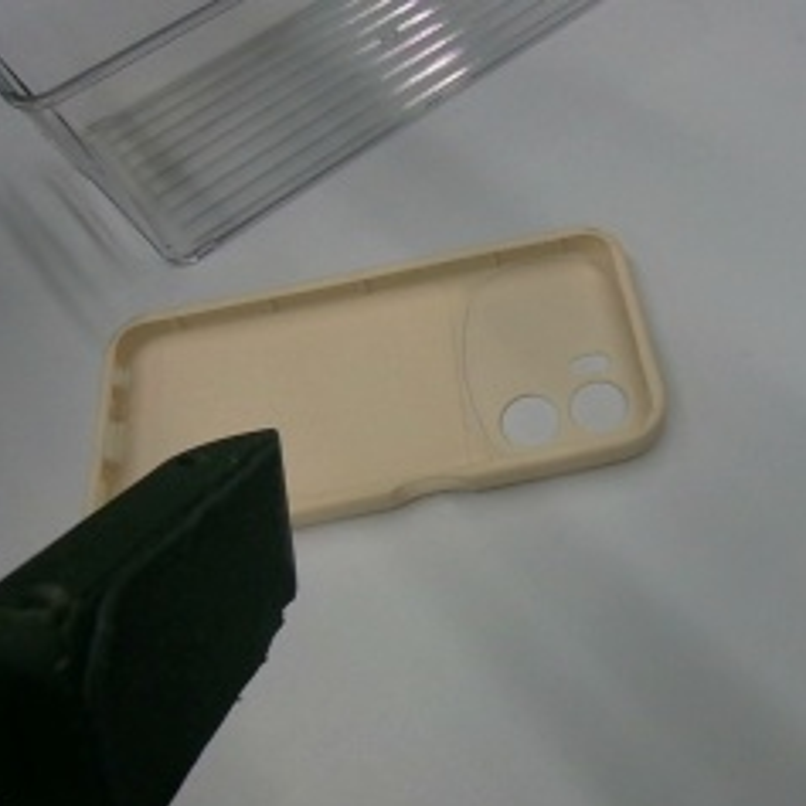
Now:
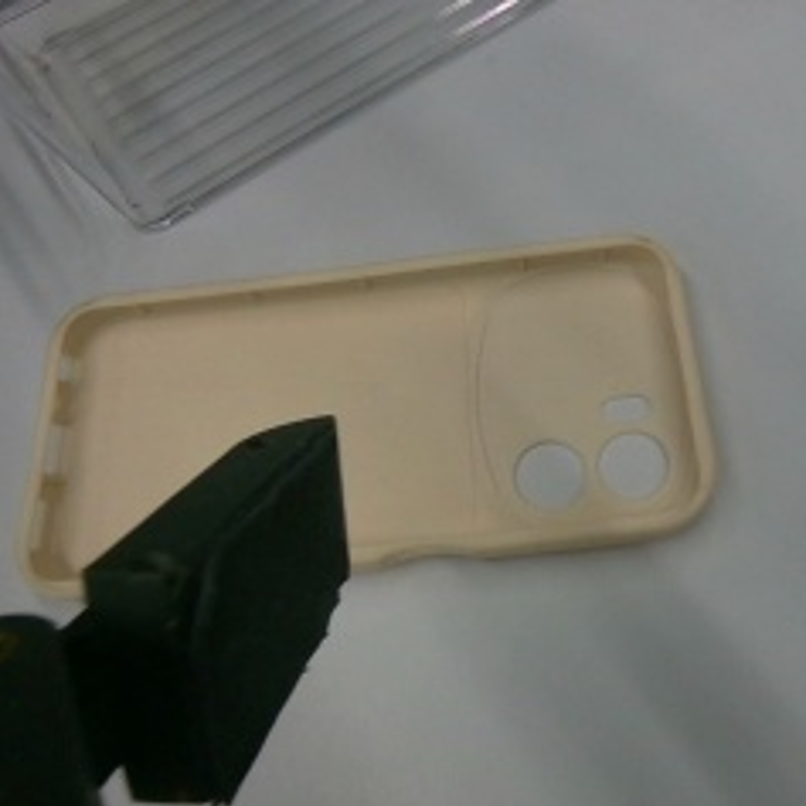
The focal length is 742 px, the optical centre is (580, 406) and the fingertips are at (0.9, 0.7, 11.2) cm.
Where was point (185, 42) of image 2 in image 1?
[203, 119]
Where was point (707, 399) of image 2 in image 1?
[656, 348]
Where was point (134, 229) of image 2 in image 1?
[167, 264]
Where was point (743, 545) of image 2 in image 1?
[693, 456]
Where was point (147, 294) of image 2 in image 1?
[183, 308]
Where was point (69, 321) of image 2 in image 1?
[119, 337]
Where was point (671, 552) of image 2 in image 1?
[634, 469]
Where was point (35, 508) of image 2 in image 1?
[98, 486]
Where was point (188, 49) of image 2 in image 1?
[206, 124]
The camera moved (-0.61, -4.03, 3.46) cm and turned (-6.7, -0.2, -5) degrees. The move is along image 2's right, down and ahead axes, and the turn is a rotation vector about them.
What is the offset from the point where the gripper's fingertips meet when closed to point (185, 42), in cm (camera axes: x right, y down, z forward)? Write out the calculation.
Match in image 1: (203, 119)
Lens distortion: small
Without the rotation = (203, 119) rotated by (6.7, 0.2, 5) degrees = (217, -20)
Disparity in y = -20 - 42 = -62 px
Pixels from centre = -20 - 406 = -426 px
Depth = (focal length * move down - pixels from centre * move ahead) / disparity = (742 * (-4.03) - (-426) * 3.46) / (-62) = (-2990.26 - (-1473.96)) / (-62) = -1516.3 / (-62) = 24.5 cm
Right of the camera ≈ -13.2 cm
Down from the camera ≈ -12.2 cm
From the fingertips = (right, down, depth) - fingertips = (-13.2, -12.2, 24.5) - (0.9, 0.7, 11.2) = (-14.1, -12.9, 13.3) cm
Would the fingertips close on that exact spot? no
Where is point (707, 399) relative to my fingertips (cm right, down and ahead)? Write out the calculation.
Match in image 1: (656, 348)
Lens distortion: small
Without the rotation = (656, 348) rotated by (6.7, 0.2, 5) degrees = (668, 267)
Disparity in y = 267 - 399 = -132 px
Pixels from centre = 267 - 406 = -139 px
Depth = (focal length * move down - pixels from centre * move ahead) / disparity = (742 * (-4.03) - (-139) * 3.46) / (-132) = (-2990.26 - (-480.94)) / (-132) = -2509.32 / (-132) = 19.0 cm
Right of the camera = (x - centre x) * depth / focal length = (707 - 580) * 19.0 / 742 = 3.3 cm
Down from the camera = (y - centre y) * depth / focal length = (399 - 406) * 19.0 / 742 = -0.2 cm
From the fingertips = (right, down, depth) - fingertips = (3.3, -0.2, 19.0) - (0.9, 0.7, 11.2) = (2.4, -0.9, 7.8) cm
Would the fingertips close on that exact spot? no
